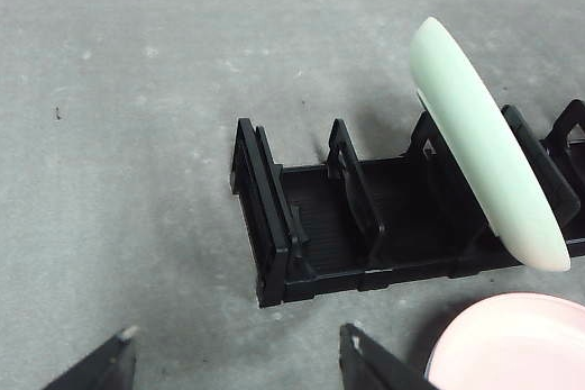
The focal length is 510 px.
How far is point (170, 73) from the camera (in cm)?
51.9
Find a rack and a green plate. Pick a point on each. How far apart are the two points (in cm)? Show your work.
Rack: pixel (354, 220), depth ~ 40.6 cm
Green plate: pixel (483, 163), depth ~ 29.7 cm
Difference in the image plane ~ 6.0 cm
Depth difference = 40.6 - 29.7 = 10.9 cm
Straight-line distance = sqrt(difference in the image plane**2 + depth difference**2) = sqrt(6.0**2 + 10.9**2) = 12.4 cm
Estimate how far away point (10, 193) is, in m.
0.42
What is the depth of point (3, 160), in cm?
43.8
